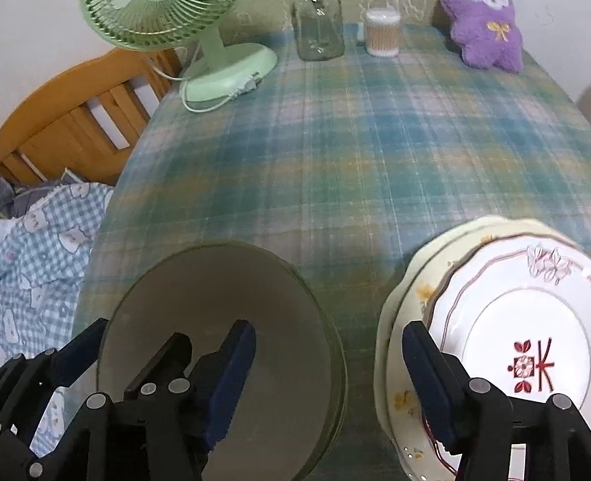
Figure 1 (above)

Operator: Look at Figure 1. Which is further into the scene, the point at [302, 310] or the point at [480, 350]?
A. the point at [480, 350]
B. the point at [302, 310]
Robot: A
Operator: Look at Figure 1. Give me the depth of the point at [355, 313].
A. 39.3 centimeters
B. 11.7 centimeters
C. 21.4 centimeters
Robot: C
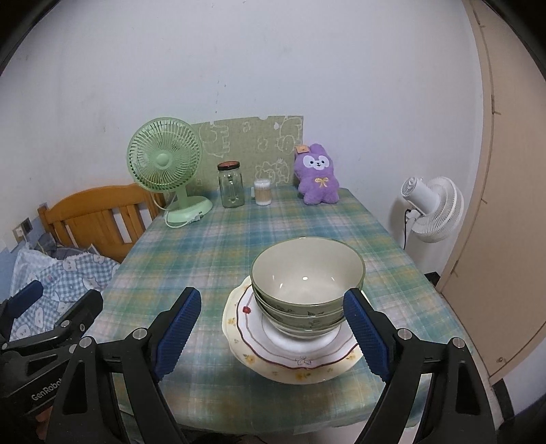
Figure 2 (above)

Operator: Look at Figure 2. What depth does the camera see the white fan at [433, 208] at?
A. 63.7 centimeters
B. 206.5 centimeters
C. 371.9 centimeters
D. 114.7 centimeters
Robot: A
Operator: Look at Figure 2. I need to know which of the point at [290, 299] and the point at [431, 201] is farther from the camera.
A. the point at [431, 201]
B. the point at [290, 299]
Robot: A
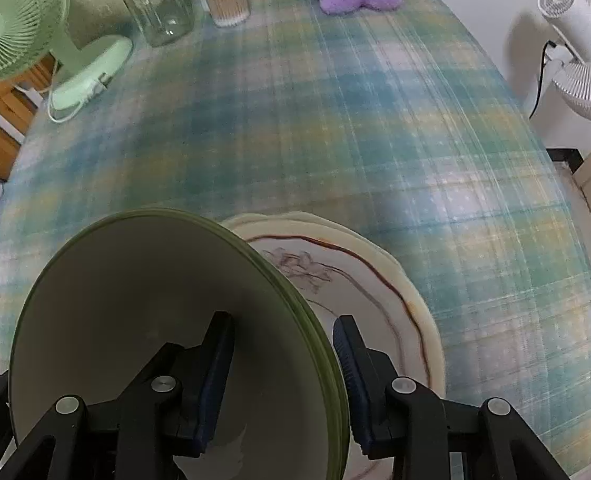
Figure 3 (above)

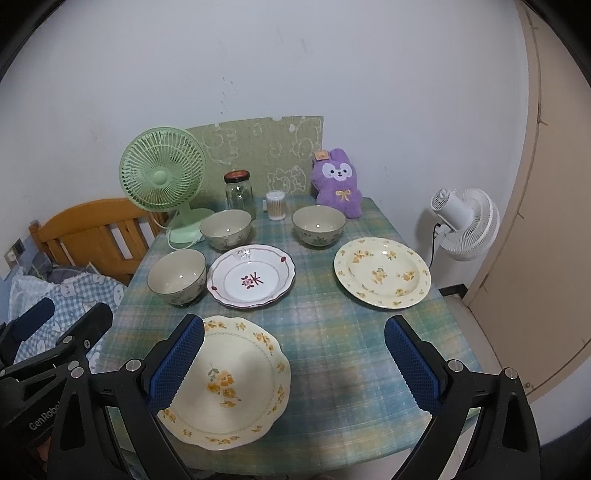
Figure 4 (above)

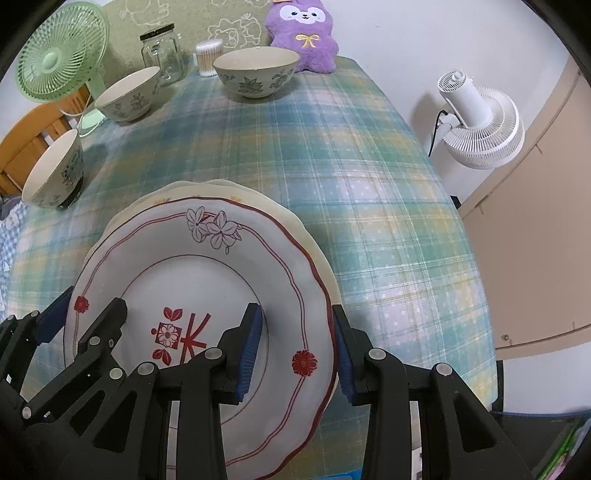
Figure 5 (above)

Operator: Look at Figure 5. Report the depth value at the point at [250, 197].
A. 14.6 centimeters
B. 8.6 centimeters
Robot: A
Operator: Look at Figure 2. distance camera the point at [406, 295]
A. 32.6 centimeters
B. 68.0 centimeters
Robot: A
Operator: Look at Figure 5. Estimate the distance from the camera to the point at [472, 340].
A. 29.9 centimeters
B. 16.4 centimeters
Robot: B
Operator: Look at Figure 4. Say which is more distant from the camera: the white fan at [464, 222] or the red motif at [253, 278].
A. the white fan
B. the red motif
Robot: A
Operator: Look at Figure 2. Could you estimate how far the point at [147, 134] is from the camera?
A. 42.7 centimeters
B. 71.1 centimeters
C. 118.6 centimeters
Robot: A
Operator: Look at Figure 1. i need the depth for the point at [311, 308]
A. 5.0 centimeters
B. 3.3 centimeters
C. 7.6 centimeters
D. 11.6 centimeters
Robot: D
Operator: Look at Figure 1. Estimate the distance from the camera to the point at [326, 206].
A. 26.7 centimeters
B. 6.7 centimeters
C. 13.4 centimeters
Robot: A
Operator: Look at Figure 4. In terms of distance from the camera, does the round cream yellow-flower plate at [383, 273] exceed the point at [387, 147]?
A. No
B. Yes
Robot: A
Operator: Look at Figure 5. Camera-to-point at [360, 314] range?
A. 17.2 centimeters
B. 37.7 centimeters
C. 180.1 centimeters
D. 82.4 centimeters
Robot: A
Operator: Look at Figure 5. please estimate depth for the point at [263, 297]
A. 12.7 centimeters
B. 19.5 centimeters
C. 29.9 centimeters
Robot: A
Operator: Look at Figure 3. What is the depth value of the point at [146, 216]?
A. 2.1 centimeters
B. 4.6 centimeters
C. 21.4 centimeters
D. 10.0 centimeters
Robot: D
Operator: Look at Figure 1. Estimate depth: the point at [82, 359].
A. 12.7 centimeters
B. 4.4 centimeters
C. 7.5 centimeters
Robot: A
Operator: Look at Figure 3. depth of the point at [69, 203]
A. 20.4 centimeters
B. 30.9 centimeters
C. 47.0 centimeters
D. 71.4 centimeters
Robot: B
